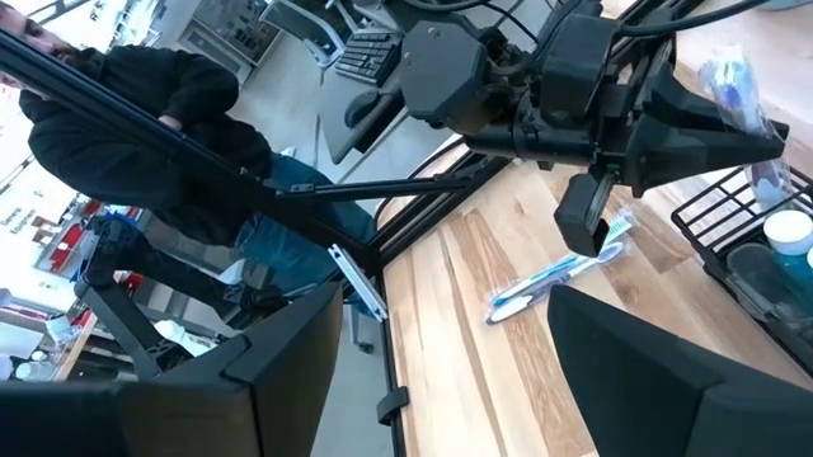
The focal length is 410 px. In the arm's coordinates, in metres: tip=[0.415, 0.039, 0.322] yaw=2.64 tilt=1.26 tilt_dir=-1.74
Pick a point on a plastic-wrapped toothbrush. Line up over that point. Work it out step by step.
Plastic-wrapped toothbrush: at (727, 71)
Spot straight below the gripper: below the picture
Offset right in the picture ≈ 0.103 m
Offset up in the picture ≈ 0.134 m
Picture right, in the arm's axes = (cos(yaw), sin(yaw)) = (cos(2.64), sin(2.64)) = (-0.877, 0.481)
Picture up, in the arm's axes = (-sin(yaw), cos(yaw)) = (-0.481, -0.877)
Move = offset right × picture right + offset up × picture up = 0.103 × (-0.877, 0.481) + 0.134 × (-0.481, -0.877) = (-0.155, -0.068) m
New position = tip + move = (0.415, 0.039) + (-0.155, -0.068) = (0.260, -0.029) m
Length of the move = √((-0.155)² + (-0.068)²) = 0.169 m
Lined up to begin with (within 0.02 m)? 0.169 ≥ 0.02, so no
